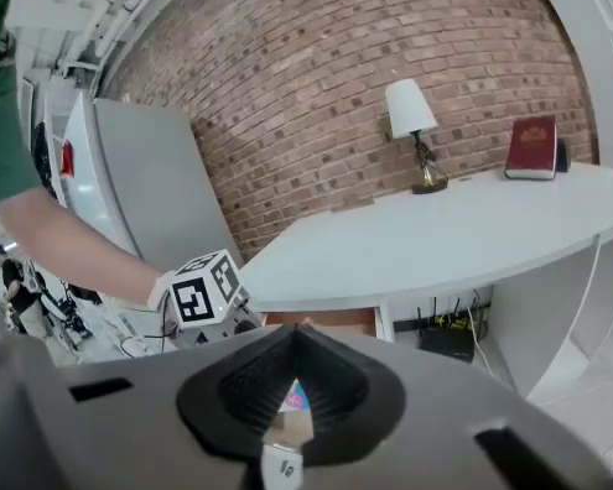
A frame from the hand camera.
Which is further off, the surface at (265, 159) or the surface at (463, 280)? It would be the surface at (265, 159).
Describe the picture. A wide-angle gripper view shows a white desk with a lamp and a book against a brick wall, an open drawer below, and a person's arm at the left with a marker-covered cube at the hand.
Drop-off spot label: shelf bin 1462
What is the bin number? 1462
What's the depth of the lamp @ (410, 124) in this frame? Its depth is about 18.6 inches.
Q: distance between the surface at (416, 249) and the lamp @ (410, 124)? Just about 17.0 inches.
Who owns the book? Can't tell from the photo.
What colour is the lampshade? White
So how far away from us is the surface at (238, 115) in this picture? Maybe 29.7 inches.
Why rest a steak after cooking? Resting lets the juices settle back into the meat so it stays moist when cut.
